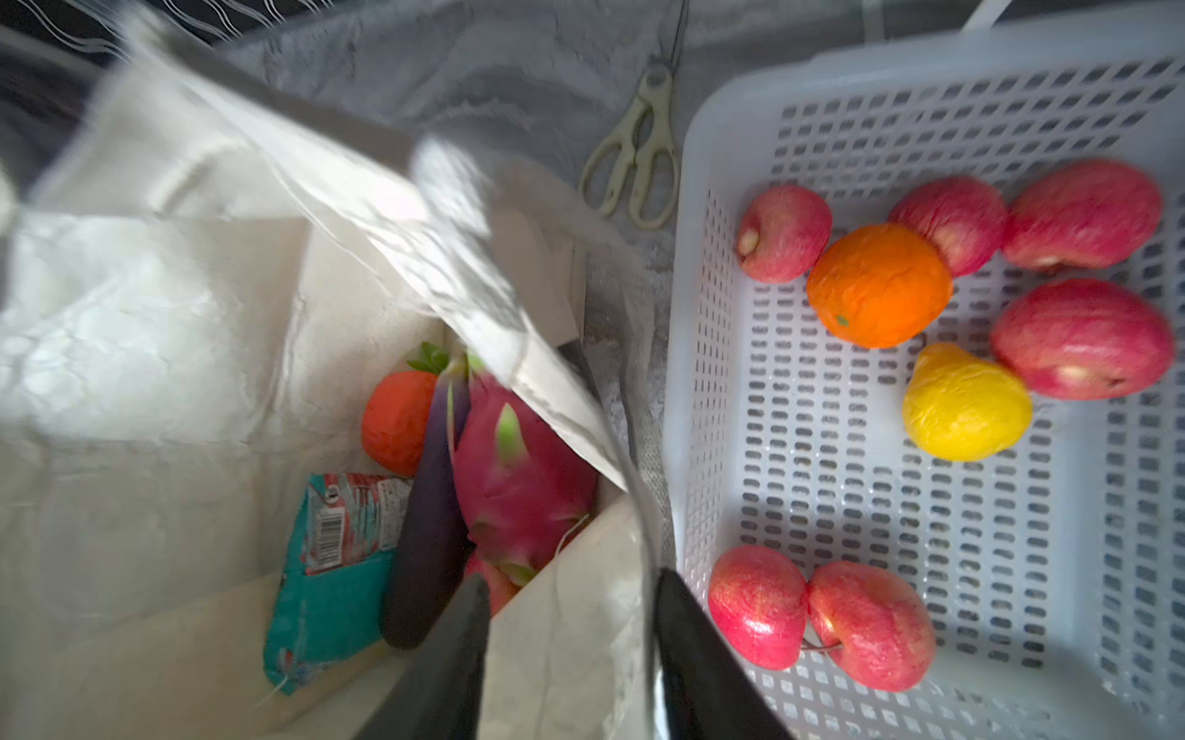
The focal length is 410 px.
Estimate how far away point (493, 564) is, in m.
0.255
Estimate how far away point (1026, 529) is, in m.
0.251
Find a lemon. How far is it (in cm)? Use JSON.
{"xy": [969, 404], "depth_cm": 22.1}
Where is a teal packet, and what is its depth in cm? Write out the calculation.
Pixel: (343, 538)
Opposite edges: (283, 573), (381, 594)
Size in pixels = √((381 − 283)² + (594 − 573)²) = 100 px
Physical size ≈ 6.4 cm
Depth = focal length × physical size / size in pixels = 410 × 6.4 / 100 = 26.2 cm
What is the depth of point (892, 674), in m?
0.220
